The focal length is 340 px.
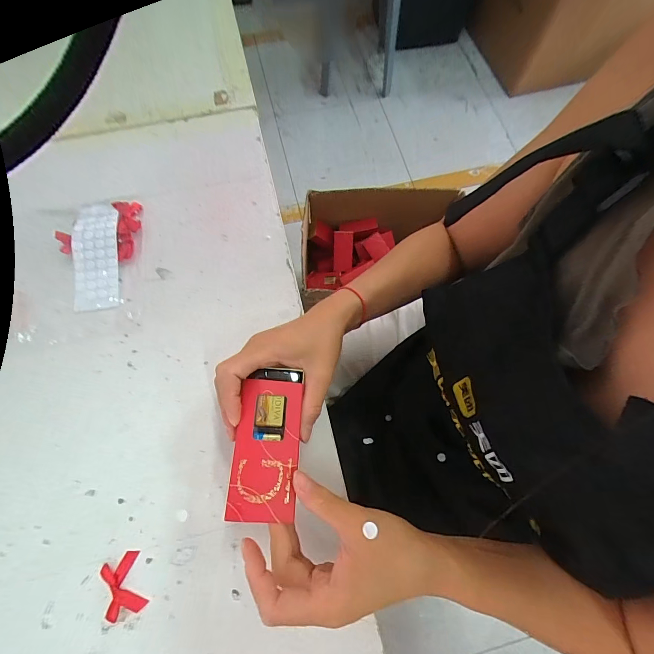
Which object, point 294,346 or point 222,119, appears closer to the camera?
point 294,346

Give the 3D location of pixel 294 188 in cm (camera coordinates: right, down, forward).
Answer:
(-13.2, -55.9, 136.3)

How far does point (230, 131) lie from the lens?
0.439m

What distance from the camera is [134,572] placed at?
0.942 ft

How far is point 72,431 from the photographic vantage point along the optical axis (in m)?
0.324

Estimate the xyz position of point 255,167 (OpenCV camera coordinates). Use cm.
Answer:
(-9.0, -20.0, 42.4)

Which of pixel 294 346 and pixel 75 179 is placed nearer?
pixel 294 346

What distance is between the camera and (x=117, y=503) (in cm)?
30.5

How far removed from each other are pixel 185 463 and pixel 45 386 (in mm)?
165

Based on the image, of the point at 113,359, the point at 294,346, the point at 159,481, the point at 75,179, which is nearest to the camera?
the point at 294,346

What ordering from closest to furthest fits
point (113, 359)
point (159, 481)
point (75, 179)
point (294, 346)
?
1. point (294, 346)
2. point (159, 481)
3. point (113, 359)
4. point (75, 179)

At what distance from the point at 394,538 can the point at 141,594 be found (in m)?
0.224

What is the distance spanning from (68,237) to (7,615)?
355 mm

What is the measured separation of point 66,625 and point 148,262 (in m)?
0.335

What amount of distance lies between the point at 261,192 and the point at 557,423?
376 millimetres

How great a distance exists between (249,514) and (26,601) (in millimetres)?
219

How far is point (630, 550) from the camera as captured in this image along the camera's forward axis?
198mm

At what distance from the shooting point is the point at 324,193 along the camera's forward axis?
0.813m

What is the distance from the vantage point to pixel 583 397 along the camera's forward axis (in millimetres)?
211

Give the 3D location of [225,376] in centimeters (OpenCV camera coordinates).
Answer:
(-7.7, 3.7, 25.7)

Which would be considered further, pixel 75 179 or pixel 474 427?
pixel 75 179

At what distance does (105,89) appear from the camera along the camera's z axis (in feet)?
1.449

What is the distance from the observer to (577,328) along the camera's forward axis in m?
0.210
